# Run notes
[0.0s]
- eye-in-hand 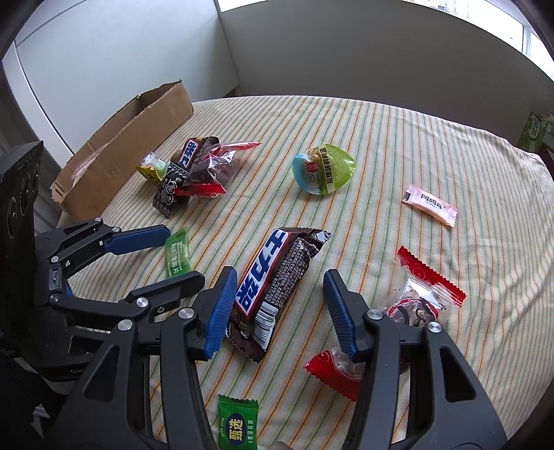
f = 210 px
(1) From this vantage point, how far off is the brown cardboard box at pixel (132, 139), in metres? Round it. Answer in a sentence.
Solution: Seen from the camera, the brown cardboard box at pixel (132, 139) lies at a depth of 0.22 m.
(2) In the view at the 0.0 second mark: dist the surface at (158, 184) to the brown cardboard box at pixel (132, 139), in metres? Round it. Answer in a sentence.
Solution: The straight-line distance between the surface at (158, 184) and the brown cardboard box at pixel (132, 139) is 0.09 m.
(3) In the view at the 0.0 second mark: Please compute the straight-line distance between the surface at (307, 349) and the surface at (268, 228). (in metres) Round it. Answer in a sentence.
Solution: The vector from the surface at (307, 349) to the surface at (268, 228) has a length of 0.09 m.
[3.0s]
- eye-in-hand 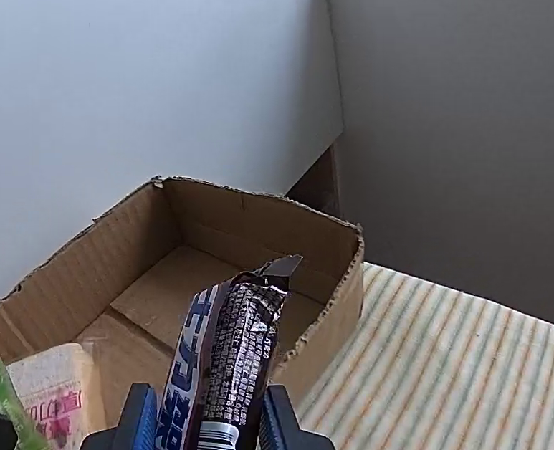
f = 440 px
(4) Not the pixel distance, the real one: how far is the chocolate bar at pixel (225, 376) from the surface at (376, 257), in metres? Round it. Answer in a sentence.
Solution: The 3D distance between the chocolate bar at pixel (225, 376) and the surface at (376, 257) comes to 0.77 m.
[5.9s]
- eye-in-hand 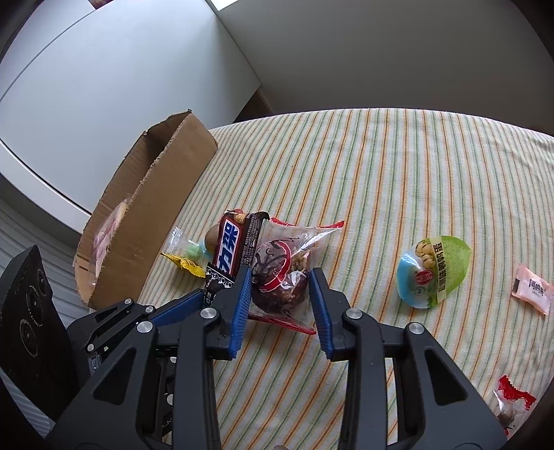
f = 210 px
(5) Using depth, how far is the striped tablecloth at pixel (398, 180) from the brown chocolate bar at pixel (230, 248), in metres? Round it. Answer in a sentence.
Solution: Going straight from the striped tablecloth at pixel (398, 180) to the brown chocolate bar at pixel (230, 248) covers 0.13 m.
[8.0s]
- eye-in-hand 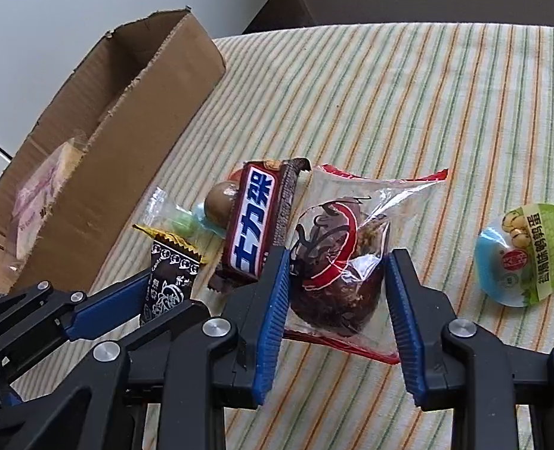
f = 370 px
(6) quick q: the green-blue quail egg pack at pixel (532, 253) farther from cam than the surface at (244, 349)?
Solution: yes
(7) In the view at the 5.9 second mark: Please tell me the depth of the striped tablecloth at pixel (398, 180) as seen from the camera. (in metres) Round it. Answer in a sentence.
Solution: The distance between the lens and the striped tablecloth at pixel (398, 180) is 0.14 m.
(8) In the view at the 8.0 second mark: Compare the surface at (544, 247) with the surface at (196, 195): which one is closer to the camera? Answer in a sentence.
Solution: For the surface at (544, 247) versus the surface at (196, 195), closer to the camera is the surface at (544, 247).
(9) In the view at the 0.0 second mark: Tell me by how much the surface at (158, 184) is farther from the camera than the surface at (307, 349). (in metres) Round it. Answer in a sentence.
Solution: The difference in camera distance, the surface at (158, 184) minus the surface at (307, 349), is 0.11 m.
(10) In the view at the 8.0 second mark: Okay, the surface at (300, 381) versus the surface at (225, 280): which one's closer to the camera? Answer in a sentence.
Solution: The surface at (300, 381) and the surface at (225, 280) differ in depth, and the closer of them is the surface at (300, 381).
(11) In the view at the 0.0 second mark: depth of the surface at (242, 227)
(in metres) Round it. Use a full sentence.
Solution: The distance between the camera and the surface at (242, 227) comes out to 0.16 m.
